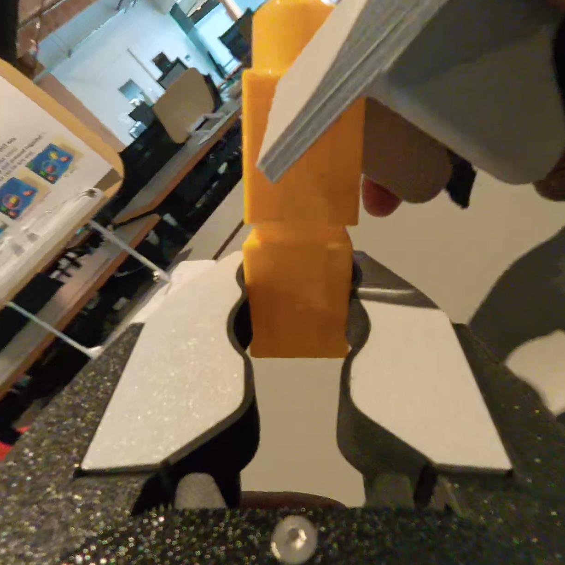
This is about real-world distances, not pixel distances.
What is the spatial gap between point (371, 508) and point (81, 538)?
43 mm

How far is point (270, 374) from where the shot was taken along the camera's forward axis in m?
0.275

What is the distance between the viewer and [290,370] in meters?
0.262

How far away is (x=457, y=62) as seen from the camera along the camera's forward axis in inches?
3.07

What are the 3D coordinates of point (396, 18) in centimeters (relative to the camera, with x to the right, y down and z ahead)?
(2.2, -5.1, 7.2)

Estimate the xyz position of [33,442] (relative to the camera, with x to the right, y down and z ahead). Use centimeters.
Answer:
(-4.4, 2.9, 6.7)

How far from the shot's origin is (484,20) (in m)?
0.077

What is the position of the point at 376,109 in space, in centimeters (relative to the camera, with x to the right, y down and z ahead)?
(3.4, -6.0, 13.1)

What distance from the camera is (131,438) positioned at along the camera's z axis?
67mm

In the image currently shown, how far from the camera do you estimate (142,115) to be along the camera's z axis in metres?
4.405

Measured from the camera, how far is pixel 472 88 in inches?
3.12

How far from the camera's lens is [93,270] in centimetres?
179.0

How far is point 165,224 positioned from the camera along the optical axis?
6.707ft

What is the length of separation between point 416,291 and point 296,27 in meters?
0.077

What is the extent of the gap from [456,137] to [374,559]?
81 millimetres
